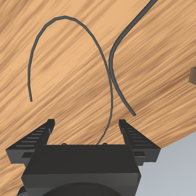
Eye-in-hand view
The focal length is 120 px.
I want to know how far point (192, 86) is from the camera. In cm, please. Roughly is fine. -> 19cm
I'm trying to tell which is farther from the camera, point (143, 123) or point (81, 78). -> point (143, 123)
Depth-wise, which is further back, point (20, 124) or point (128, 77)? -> point (20, 124)
